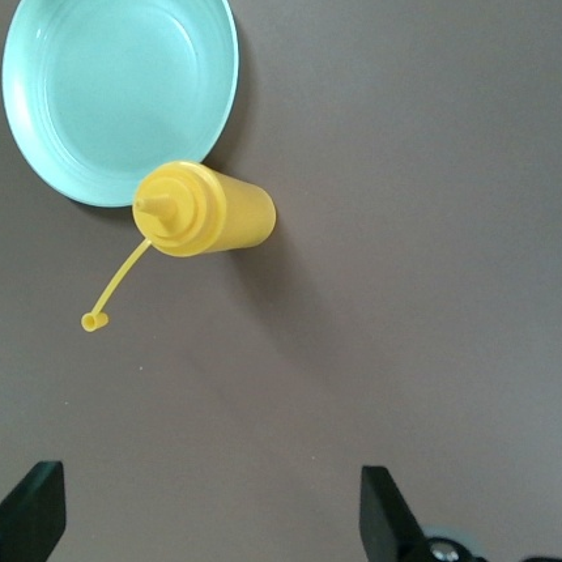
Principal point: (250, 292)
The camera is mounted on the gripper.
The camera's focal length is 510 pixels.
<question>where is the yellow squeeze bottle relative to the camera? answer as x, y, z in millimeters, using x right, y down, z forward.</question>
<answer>(-27, -38, 234)</answer>
